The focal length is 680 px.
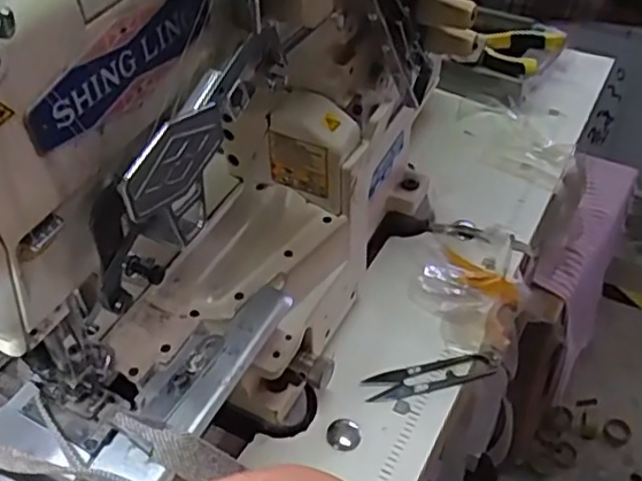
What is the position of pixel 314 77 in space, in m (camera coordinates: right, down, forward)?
(-0.004, -0.101, 0.424)

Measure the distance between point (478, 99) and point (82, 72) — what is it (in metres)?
0.562

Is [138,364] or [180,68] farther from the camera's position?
[138,364]

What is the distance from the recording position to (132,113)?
270mm

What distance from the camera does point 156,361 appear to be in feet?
1.246

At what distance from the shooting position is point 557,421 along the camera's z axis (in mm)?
1278

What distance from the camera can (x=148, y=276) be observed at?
1.091 ft

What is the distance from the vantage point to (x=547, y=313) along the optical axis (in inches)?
38.89

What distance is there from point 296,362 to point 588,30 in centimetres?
124.9

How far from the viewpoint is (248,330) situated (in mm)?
391

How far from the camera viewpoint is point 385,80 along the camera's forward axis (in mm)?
486

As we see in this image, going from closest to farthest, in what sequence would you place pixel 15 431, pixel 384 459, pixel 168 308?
pixel 15 431 < pixel 168 308 < pixel 384 459

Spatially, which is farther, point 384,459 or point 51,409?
point 384,459

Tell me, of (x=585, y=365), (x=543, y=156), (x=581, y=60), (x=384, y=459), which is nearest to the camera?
(x=384, y=459)

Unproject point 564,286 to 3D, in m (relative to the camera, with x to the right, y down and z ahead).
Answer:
(0.354, 0.067, 1.005)

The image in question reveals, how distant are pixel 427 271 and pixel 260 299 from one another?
0.207m

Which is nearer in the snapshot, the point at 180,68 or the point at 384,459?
the point at 180,68

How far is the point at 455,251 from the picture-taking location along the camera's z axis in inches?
23.14

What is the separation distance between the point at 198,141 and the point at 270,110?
161 millimetres

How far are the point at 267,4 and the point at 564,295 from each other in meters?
0.810

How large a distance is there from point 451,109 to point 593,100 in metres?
0.160

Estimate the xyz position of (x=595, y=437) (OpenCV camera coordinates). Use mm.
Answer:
(498, 359, 1255)

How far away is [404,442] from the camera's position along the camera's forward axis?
1.554ft
